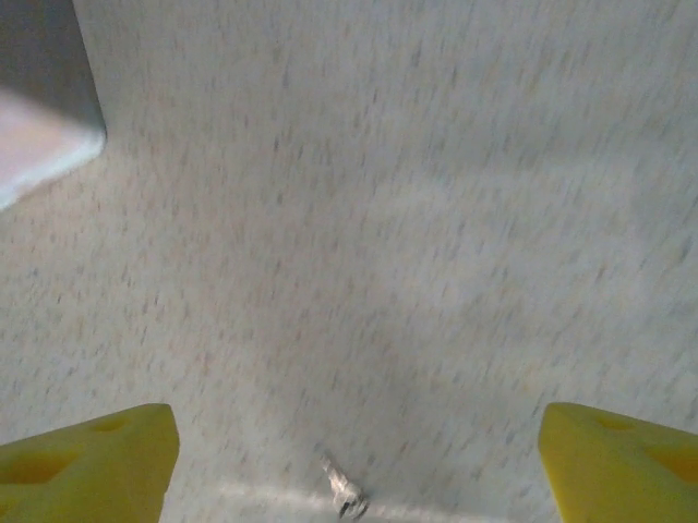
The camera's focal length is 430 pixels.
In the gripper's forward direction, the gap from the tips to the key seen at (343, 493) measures 0.074m.
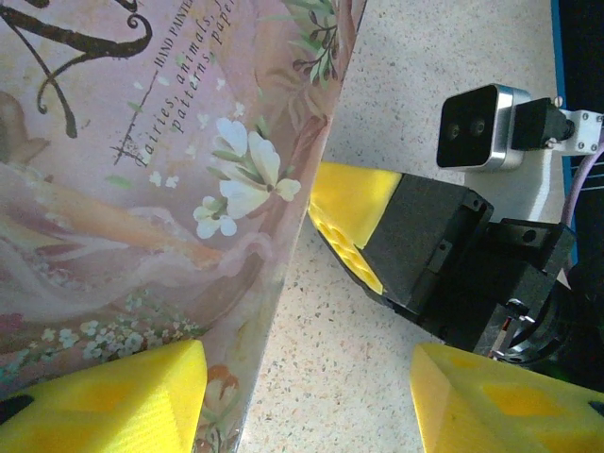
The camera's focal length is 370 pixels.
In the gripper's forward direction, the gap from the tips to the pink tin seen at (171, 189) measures 0.019m.
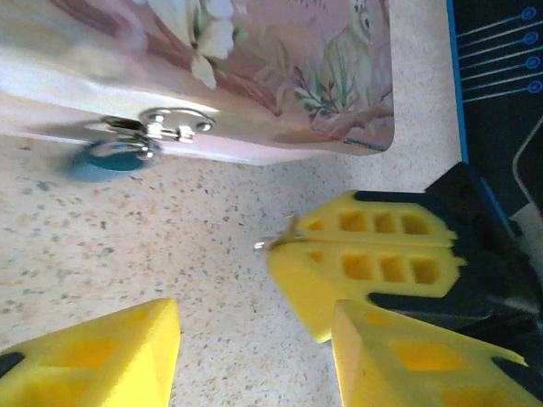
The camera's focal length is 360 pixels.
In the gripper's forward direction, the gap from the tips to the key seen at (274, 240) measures 0.041m.
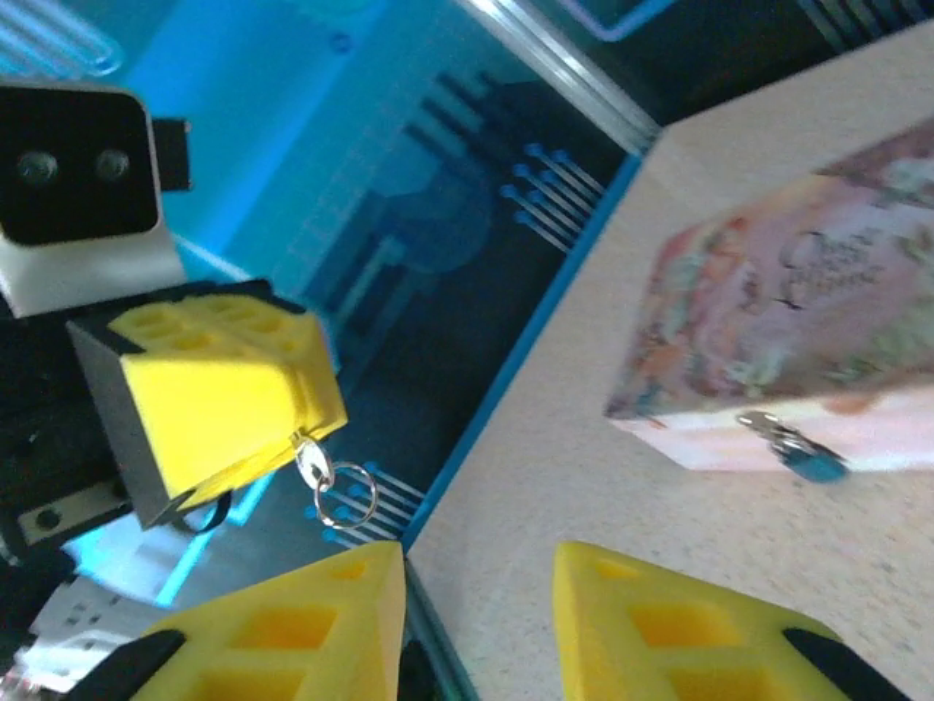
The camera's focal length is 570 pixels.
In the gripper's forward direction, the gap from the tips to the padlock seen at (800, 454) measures 0.199m.
